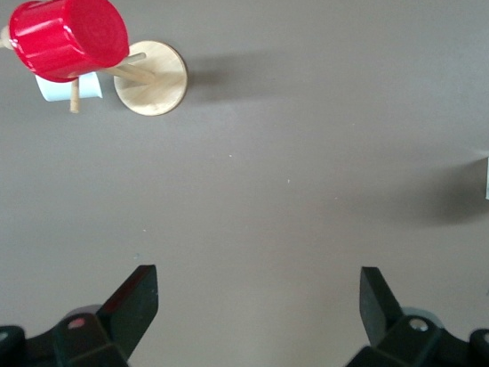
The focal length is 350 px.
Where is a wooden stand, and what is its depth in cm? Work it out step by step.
Position in the image: (154, 97)
Endpoints: (150, 41), (150, 115)
Span in pixels = 115 - 41 = 74 px
Actual span ≈ 12.3 cm
Depth = focal length * actual span / span in pixels = 350 * 12.3 / 74 = 58.2 cm
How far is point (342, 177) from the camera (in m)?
0.58
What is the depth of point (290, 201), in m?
0.59
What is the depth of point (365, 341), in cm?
61.3
